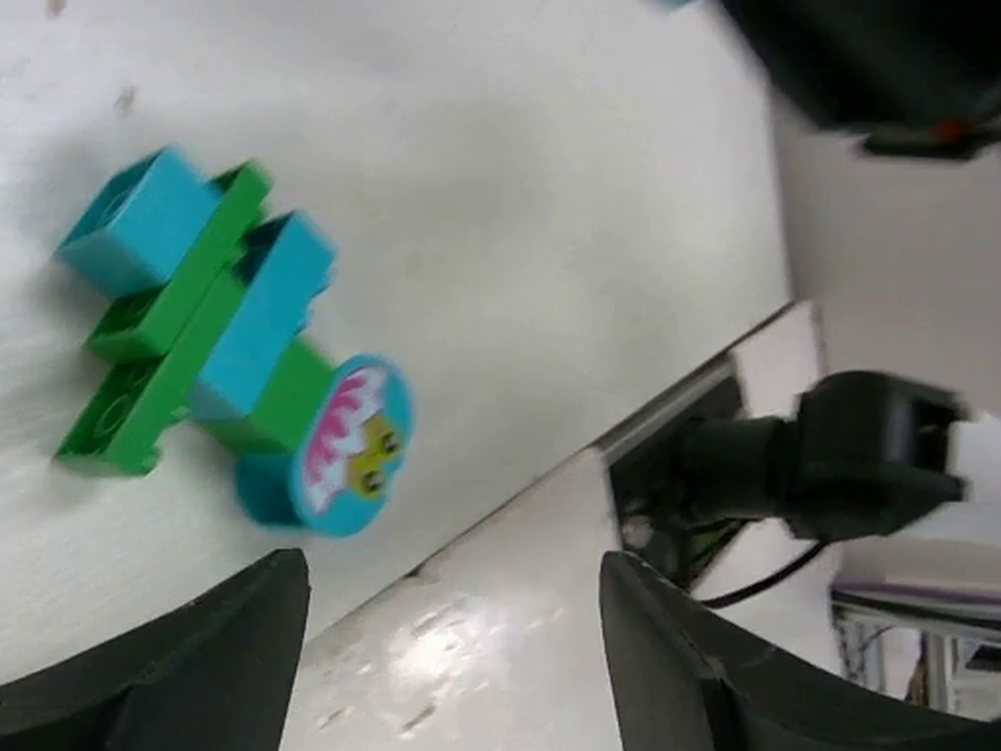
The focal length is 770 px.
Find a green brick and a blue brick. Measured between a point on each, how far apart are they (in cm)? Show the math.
Green brick: pixel (142, 324), depth ≈ 19.4 cm
Blue brick: pixel (138, 230), depth ≈ 19.2 cm
Difference in the image plane ≈ 2.3 cm
Depth difference = 19.4 − 19.2 = 0.2 cm
Straight-line distance = √(difference in the image plane² + depth difference²) = √(2.3² + 0.2²) = 2.3 cm
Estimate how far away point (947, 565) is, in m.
0.707
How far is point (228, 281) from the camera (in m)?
0.211
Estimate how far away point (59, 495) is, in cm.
20.8
